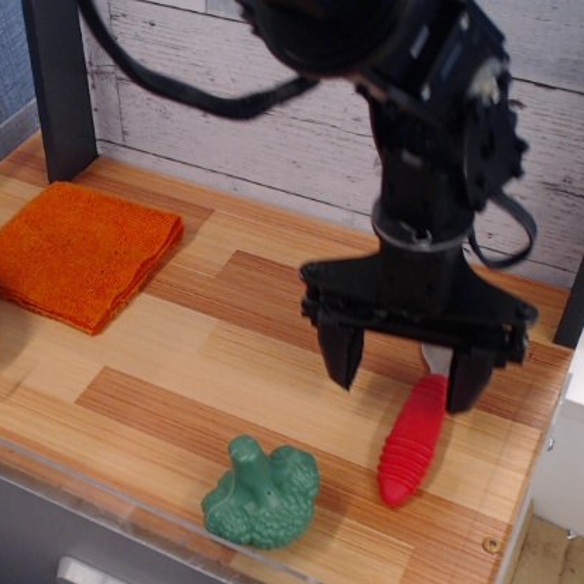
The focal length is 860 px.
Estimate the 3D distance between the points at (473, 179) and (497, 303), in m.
0.079
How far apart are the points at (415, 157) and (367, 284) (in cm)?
8.1
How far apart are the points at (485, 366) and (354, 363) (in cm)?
7.3
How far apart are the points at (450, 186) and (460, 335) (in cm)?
8.8
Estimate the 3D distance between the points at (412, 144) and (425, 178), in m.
0.014
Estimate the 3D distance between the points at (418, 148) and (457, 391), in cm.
12.8
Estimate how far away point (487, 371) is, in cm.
37.6
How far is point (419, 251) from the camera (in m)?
0.331
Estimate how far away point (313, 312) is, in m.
0.402
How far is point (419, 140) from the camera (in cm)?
31.7
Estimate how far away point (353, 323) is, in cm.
39.6
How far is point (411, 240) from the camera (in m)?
0.331
